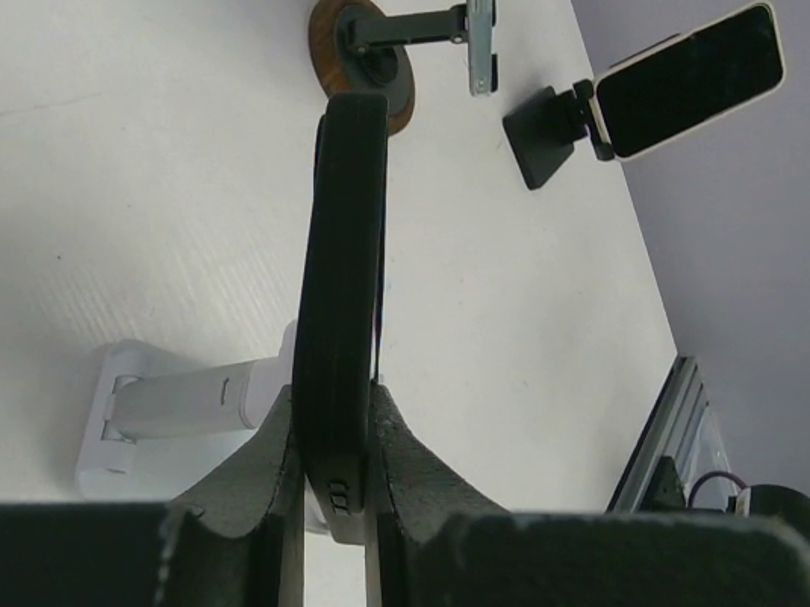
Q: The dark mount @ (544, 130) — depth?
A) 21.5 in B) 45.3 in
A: A)
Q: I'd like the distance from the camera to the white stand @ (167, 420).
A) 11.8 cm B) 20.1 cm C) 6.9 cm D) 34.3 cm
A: B)
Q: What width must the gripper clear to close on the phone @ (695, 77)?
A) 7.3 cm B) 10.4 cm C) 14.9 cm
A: A)
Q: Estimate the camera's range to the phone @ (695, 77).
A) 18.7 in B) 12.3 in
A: A)
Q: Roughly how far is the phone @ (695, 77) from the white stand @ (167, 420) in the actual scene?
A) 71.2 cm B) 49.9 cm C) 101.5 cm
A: B)
